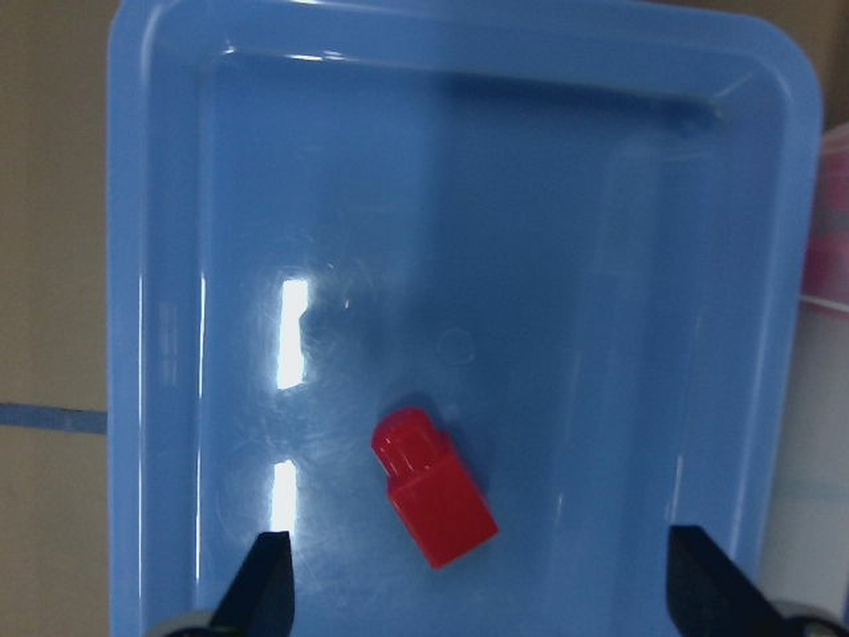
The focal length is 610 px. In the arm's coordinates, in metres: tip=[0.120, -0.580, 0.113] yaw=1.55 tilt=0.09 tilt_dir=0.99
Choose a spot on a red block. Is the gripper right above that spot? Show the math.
Red block: pixel (438, 500)
Spot straight below the gripper: (441, 430)
Error right in the image ~ -0.002 m
Error up in the image ~ -0.025 m
Image right, in the arm's axes = (cos(yaw), sin(yaw)) = (cos(1.55), sin(1.55)) = (0.021, 1.000)
Image up, in the arm's axes = (-sin(yaw), cos(yaw)) = (-1.000, 0.021)
Move = error right * image right + error up * image up = -0.002 * (0.021, 1.000) + (-0.025) * (-1.000, 0.021) = (0.025, -0.003) m
Target = tip + move = (0.120, -0.580) + (0.025, -0.003) = (0.145, -0.583) m
Distance to move = sqrt(0.025**2 + (-0.003)**2) = 0.025 m
Lined up (within 0.02 m)? 0.025 >= 0.02, so no
